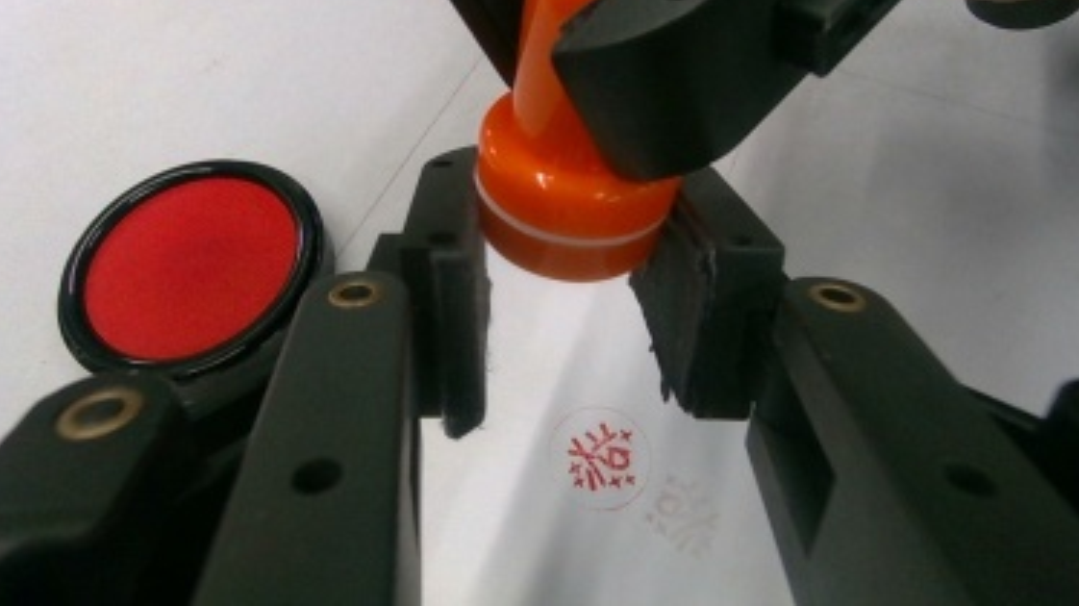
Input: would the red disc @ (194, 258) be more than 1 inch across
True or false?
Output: true
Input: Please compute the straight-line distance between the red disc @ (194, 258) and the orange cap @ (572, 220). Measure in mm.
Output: roughly 127 millimetres
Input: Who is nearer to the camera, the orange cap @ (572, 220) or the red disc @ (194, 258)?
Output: the orange cap
